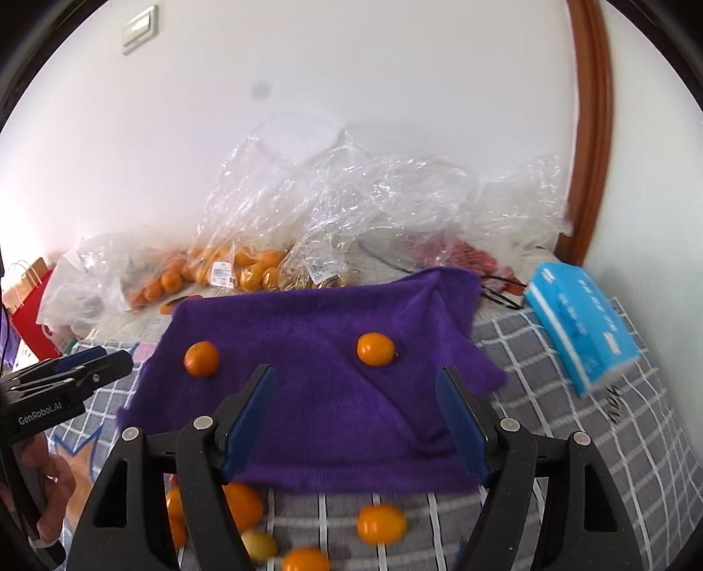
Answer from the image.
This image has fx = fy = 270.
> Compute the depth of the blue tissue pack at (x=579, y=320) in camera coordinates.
It's about 205 millimetres away.
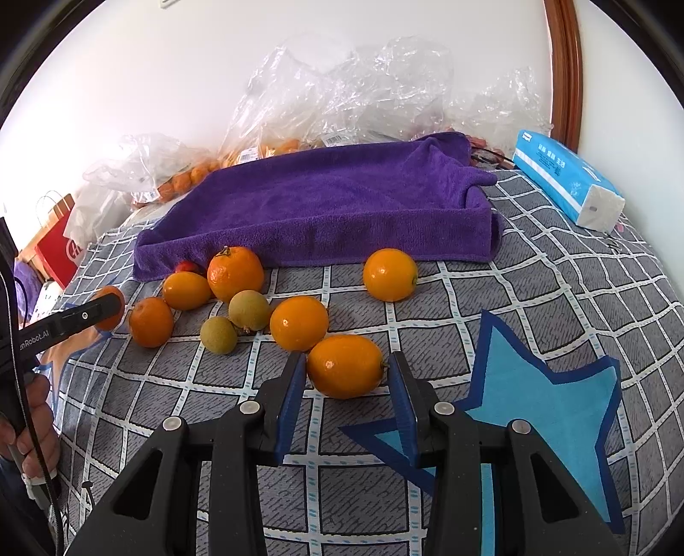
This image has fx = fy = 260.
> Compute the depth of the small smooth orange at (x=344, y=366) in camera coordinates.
It's about 106 millimetres away.
